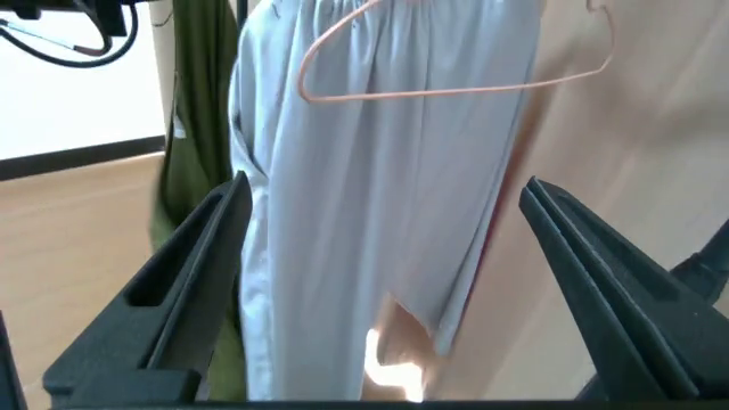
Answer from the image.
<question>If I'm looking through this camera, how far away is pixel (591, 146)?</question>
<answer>53.1 cm</answer>
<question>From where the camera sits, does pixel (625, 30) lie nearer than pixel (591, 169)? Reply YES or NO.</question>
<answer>YES</answer>
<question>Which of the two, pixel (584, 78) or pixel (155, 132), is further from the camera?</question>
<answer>Pixel (155, 132)</answer>
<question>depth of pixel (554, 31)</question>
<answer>51.2 cm</answer>
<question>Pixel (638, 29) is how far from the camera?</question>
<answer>44.8 cm</answer>
